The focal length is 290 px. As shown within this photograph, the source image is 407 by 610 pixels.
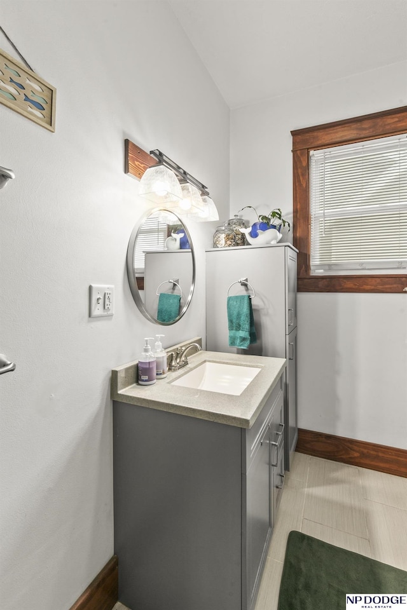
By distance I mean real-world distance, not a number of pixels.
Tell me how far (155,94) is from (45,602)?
2.11 meters

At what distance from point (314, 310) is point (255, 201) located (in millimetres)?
1037

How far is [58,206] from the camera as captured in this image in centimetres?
98

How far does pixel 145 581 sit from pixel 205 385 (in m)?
0.84

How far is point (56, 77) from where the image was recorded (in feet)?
3.17

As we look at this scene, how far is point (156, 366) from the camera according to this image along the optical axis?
1370 mm

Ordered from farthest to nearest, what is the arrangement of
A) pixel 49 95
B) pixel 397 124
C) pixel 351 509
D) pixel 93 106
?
pixel 397 124 > pixel 351 509 > pixel 93 106 > pixel 49 95

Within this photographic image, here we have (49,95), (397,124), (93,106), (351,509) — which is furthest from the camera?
(397,124)

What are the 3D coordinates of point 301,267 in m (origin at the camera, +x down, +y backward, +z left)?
(-0.30, -2.34, -0.78)

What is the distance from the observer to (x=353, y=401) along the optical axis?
220 centimetres

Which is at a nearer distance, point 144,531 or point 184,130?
point 144,531

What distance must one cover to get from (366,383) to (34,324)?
7.21 ft

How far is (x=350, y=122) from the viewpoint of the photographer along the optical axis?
7.17 feet

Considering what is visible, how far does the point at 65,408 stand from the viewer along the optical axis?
1.01m

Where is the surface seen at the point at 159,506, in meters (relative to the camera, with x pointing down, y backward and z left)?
(0.78, -1.13, 0.17)

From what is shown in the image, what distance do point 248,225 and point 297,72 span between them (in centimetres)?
113

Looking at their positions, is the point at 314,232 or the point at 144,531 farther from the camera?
the point at 314,232

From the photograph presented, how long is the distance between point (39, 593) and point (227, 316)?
154 cm

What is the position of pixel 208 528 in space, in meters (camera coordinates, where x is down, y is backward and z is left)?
(0.78, -1.03, -0.02)

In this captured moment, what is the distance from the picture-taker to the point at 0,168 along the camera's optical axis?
59 centimetres

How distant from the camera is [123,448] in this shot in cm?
121

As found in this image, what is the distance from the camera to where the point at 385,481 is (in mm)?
2004
